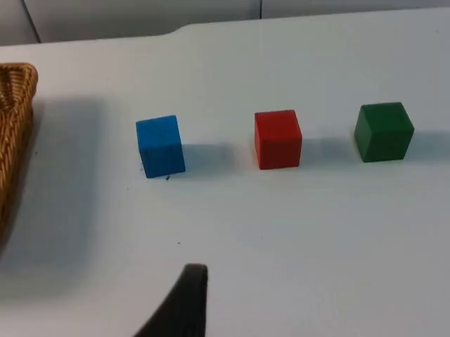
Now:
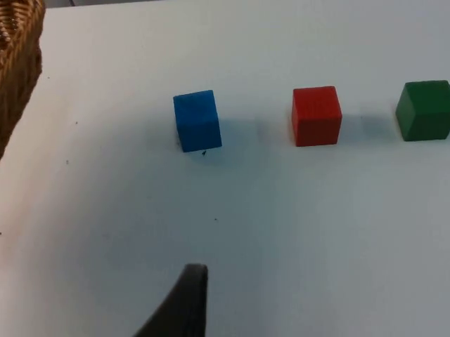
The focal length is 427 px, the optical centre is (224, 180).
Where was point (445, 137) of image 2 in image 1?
[402, 158]
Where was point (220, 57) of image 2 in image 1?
[184, 89]
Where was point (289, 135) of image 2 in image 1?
[253, 159]
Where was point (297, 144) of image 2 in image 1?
[260, 167]
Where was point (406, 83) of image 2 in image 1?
[362, 106]
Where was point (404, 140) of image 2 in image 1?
[363, 160]
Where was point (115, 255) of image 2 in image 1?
[73, 283]
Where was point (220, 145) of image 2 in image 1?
[184, 170]
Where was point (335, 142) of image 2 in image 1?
[297, 165]
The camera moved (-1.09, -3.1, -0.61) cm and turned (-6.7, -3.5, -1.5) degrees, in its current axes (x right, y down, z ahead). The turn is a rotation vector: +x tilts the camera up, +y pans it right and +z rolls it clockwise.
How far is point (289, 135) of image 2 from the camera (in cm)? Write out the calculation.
In image 1: (253, 159)
Lens distortion: small
Without the rotation = (253, 159) rotated by (6.7, 3.5, 1.5) degrees = (281, 109)
Parallax in y = 109 - 135 = -26 px
Pixels from centre = 109 - 180 = -71 px
Depth = (focal length * move down - pixels from centre * move ahead) / parallax = (427 * (-3.1) - (-71) * (-0.61)) / (-26) = (-1323.7 - 43.31) / (-26) = -1367.01 / (-26) = 52.6 cm
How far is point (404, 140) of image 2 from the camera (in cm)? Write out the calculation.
In image 1: (363, 160)
Lens distortion: small
Without the rotation = (363, 160) rotated by (6.7, 3.5, 1.5) degrees = (396, 113)
Parallax in y = 113 - 140 = -27 px
Pixels from centre = 113 - 180 = -67 px
Depth = (focal length * move down - pixels from centre * move ahead) / parallax = (427 * (-3.1) - (-67) * (-0.61)) / (-27) = (-1323.7 - 40.87) / (-27) = -1364.57 / (-27) = 50.5 cm
